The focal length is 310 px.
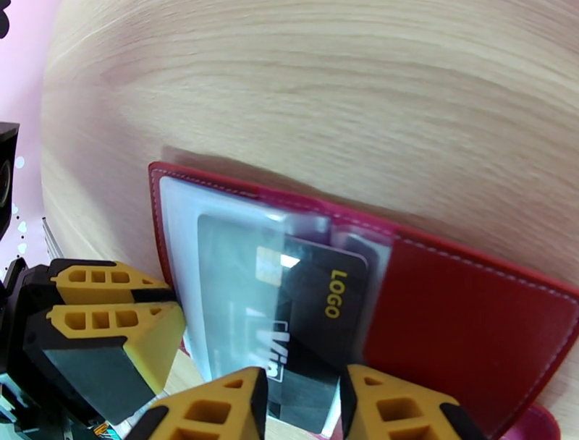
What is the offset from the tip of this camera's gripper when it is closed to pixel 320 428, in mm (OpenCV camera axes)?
(6, 33, 13)

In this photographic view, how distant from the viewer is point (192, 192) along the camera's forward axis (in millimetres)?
98

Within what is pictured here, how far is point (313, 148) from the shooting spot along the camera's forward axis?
8.1cm

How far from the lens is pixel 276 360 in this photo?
0.326ft

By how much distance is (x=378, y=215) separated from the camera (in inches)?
3.00

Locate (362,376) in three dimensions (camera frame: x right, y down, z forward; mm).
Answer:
(18, 43, 79)

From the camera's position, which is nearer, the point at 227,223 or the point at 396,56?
the point at 396,56

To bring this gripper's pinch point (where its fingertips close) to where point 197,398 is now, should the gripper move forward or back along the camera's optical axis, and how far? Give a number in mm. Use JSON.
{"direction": "back", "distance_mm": 23}

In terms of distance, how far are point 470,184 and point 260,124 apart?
0.202ft

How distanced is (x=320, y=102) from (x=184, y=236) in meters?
0.068

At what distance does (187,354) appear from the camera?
0.519 ft

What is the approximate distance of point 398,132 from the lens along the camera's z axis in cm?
6.8

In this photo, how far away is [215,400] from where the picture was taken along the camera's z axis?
68 mm

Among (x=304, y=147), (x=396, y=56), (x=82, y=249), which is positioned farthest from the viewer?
(x=82, y=249)

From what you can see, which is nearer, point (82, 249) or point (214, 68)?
point (214, 68)

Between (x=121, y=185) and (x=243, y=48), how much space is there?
11.4cm

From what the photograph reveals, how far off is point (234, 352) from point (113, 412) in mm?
67

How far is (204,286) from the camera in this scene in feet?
0.357

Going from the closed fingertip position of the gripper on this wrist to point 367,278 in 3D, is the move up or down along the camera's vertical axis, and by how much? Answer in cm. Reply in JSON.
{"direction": "up", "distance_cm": 3.5}

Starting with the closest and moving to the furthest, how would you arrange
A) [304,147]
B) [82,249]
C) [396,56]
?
1. [396,56]
2. [304,147]
3. [82,249]

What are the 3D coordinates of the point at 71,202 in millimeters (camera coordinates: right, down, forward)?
(-229, -25, 235)

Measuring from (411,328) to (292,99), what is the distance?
0.232 ft

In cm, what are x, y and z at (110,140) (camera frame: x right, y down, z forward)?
(-11.5, -5.2, 15.0)

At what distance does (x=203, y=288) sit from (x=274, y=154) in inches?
2.25

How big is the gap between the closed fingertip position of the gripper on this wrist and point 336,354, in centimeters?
1.3

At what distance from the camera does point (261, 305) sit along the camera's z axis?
96mm

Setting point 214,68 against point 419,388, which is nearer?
point 419,388
